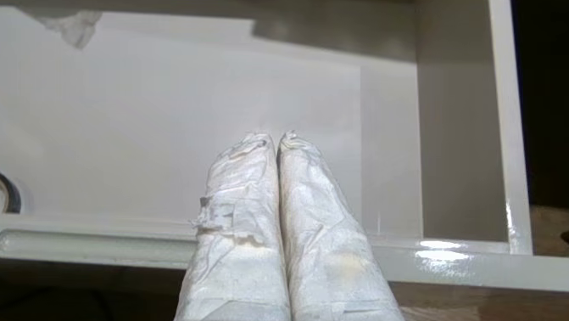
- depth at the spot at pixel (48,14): 20 in
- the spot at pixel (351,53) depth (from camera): 21 in
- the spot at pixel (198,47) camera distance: 21 in
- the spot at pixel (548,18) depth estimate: 41 in
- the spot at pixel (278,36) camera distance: 21 in
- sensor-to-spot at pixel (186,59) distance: 20 in
